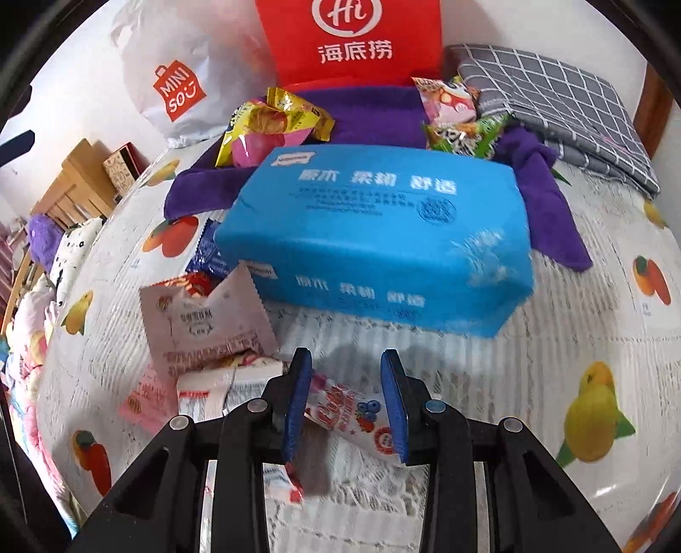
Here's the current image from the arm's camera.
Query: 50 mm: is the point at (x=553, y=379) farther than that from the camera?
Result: Yes.
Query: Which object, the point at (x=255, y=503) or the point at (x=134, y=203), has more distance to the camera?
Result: The point at (x=134, y=203).
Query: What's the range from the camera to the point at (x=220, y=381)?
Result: 112 mm.
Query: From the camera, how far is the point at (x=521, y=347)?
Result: 124 mm.
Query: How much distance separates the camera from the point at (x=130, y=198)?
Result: 296 mm.
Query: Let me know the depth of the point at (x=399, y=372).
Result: 97 mm.
